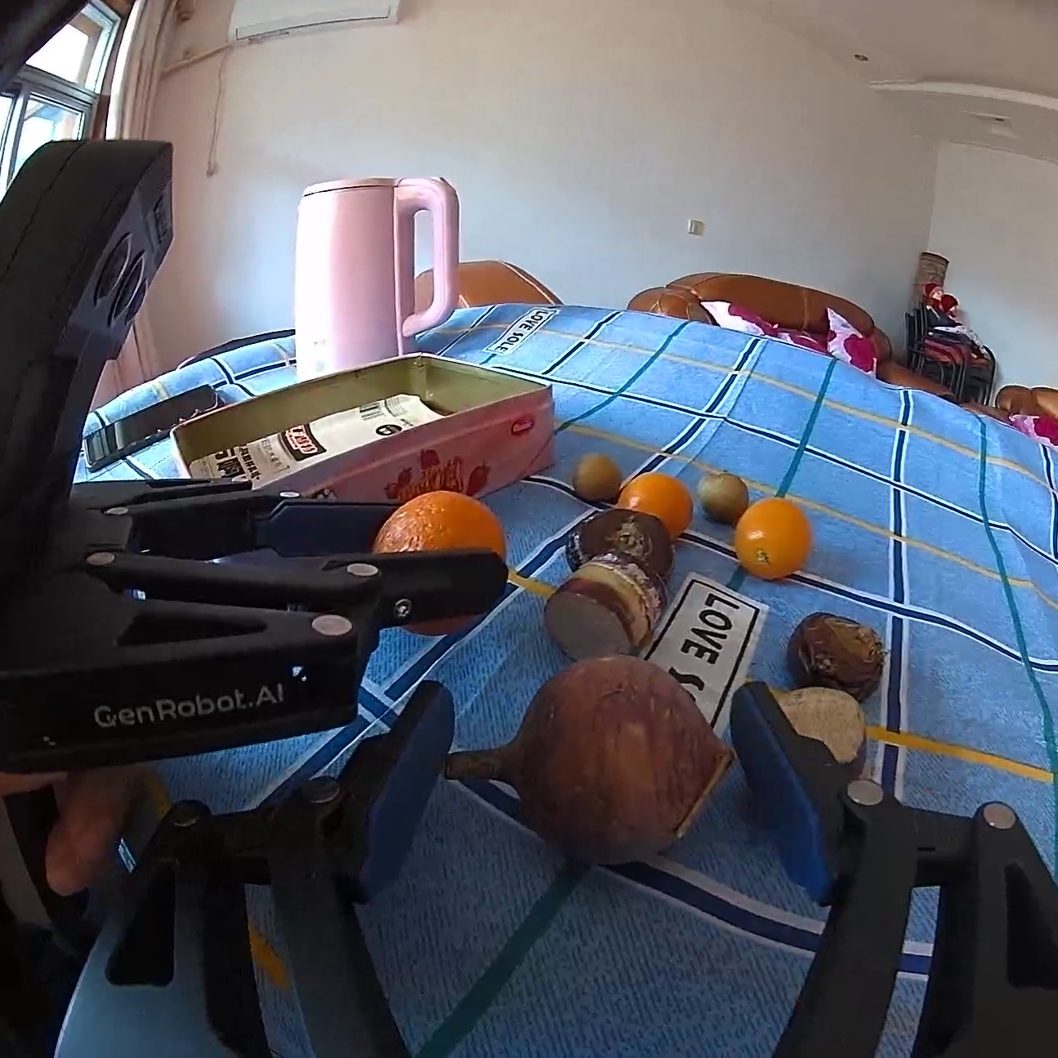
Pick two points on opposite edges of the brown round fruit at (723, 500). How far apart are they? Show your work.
Real span ≈ 2.6 cm
Edge pixels: (723, 472), (723, 523)
Apparent span = 523 - 472 = 51 px
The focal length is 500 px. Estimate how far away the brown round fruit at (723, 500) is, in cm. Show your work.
Distance = focal length · real span / apparent span = 500 · 2.6 / 51 = 25.5 cm
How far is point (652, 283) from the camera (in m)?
2.44
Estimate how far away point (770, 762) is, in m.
0.09
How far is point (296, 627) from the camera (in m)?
0.07
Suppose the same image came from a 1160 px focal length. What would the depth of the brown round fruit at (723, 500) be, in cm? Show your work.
Distance = focal length · real span / apparent span = 1160 · 2.6 / 51 = 59.1 cm
